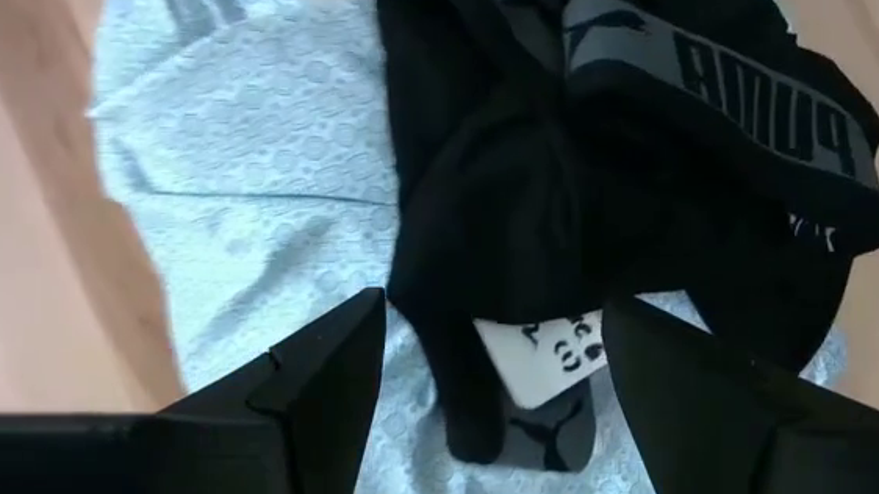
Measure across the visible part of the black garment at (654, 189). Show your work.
Real span ≈ 15.1 cm
Opposite edges: (401, 207), (874, 175)
Span in pixels = sqrt((874 - 401)^2 + (207 - 175)^2) = 474 px
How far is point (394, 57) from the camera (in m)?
0.157
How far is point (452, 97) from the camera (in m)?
0.152
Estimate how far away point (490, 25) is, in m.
0.139
